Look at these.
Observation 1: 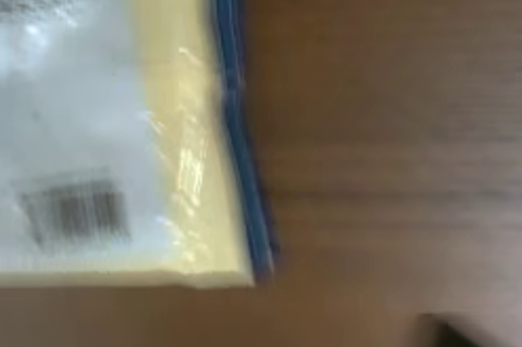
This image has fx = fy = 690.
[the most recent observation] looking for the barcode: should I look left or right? left
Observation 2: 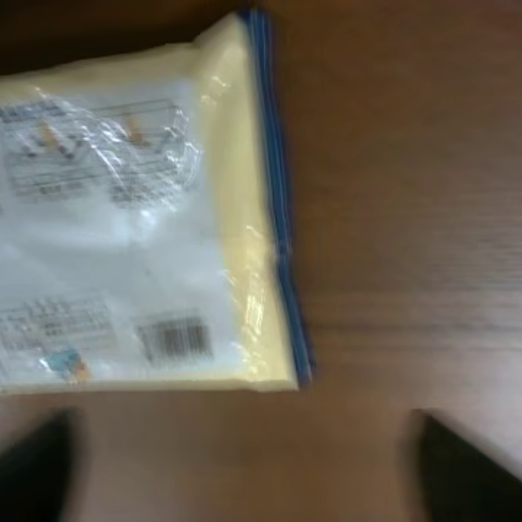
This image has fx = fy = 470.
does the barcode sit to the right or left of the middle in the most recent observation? left
